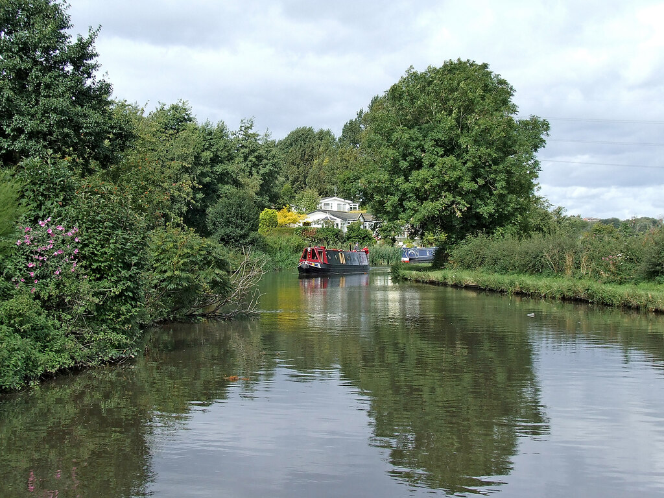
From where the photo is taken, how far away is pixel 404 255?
232ft

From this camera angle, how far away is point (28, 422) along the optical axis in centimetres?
838

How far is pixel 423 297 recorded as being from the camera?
96.5ft

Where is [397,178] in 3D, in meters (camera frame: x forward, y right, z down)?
(40.81, 4.03, -4.35)

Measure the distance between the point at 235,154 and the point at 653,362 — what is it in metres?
56.7

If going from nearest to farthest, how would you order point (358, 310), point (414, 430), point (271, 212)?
point (414, 430)
point (358, 310)
point (271, 212)

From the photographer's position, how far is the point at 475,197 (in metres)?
40.0

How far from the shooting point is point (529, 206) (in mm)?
42969

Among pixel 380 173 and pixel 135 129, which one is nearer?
pixel 135 129

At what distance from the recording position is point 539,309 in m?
23.6

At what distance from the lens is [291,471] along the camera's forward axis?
6.79m

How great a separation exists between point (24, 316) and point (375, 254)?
63987 mm

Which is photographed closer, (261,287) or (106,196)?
(106,196)

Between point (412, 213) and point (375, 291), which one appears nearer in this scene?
point (375, 291)

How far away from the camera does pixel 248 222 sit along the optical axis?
53.5m

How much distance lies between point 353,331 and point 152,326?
17.4ft

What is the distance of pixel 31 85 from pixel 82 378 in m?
8.86

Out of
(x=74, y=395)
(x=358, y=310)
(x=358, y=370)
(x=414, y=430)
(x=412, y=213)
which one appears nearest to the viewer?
(x=414, y=430)

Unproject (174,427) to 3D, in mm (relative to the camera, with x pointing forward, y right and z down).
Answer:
(8305, -1980, 2250)

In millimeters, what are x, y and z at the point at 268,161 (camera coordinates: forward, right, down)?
(68875, -6671, -9176)

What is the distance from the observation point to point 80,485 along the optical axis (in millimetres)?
6332

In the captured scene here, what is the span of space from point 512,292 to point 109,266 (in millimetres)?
22514

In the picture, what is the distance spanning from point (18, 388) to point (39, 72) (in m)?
9.87
